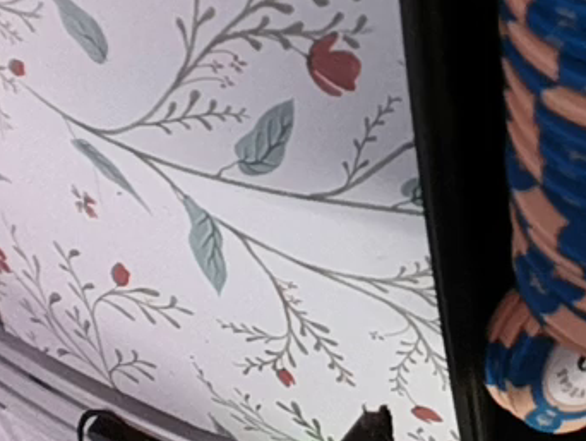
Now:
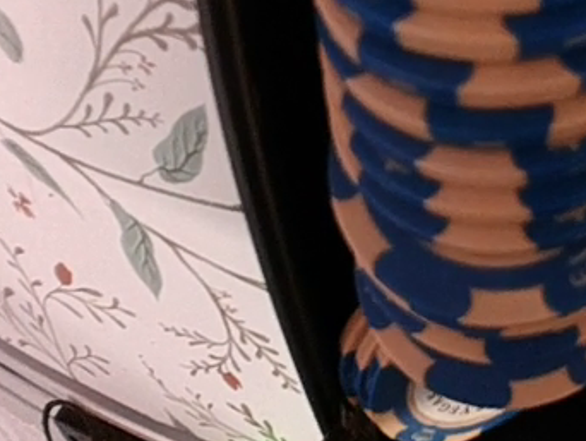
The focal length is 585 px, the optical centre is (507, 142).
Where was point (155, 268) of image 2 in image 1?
[220, 262]
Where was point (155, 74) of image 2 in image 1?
[245, 72]
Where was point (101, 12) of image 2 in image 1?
[197, 16]
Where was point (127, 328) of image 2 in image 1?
[181, 328]
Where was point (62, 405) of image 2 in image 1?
[98, 416]
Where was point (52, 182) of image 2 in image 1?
[122, 180]
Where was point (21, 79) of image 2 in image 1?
[102, 79]
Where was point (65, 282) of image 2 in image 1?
[121, 283]
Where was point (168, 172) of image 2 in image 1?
[248, 165]
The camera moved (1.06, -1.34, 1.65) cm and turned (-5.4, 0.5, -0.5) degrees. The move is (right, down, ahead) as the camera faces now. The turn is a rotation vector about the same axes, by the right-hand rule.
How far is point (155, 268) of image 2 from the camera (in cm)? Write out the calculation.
Match in image 1: (220, 262)
Lens distortion: too large to triangulate
Depth ≈ 12.6 cm
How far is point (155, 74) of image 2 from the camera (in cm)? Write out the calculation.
Match in image 1: (245, 72)
Lens distortion: too large to triangulate
Depth ≈ 9.9 cm
